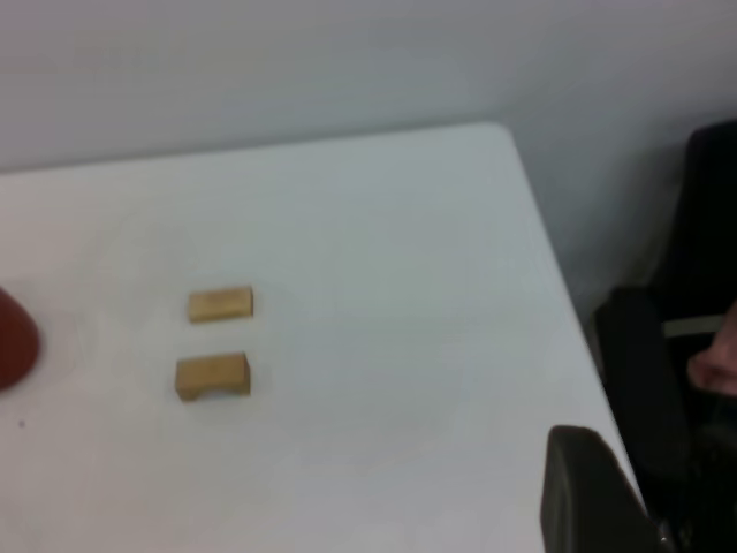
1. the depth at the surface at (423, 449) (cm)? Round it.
60 cm
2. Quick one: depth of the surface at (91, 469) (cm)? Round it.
59 cm
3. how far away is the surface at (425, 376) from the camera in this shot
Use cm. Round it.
64 cm
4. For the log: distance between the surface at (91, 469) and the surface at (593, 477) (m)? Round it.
0.57 m
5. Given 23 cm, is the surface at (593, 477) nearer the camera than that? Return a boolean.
True
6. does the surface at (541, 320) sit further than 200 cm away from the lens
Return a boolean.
False
